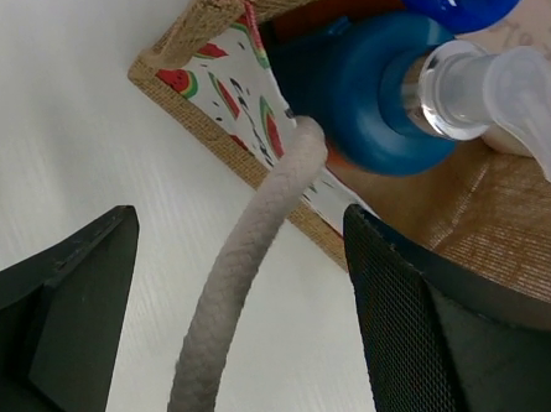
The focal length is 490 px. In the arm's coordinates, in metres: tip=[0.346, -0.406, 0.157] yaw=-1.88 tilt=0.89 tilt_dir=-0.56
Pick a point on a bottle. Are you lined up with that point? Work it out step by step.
Bottle: at (395, 89)
Spot straight below the gripper: (235, 217)
Error right in the image ≈ 0.043 m
Error up in the image ≈ 0.038 m
Image right, in the arm's axes = (cos(yaw), sin(yaw)) = (cos(-1.88), sin(-1.88)) = (-0.304, -0.953)
Image up, in the arm's axes = (-sin(yaw), cos(yaw)) = (0.953, -0.304)
Move = error right × image right + error up × image up = 0.043 × (-0.304, -0.953) + 0.038 × (0.953, -0.304) = (0.023, -0.053) m
Goal = tip + move = (0.346, -0.406) + (0.023, -0.053) = (0.369, -0.459) m
Distance to move = √(0.023² + (-0.053)²) = 0.058 m
Lined up (within 0.02 m)? 0.058 ≥ 0.02, so no
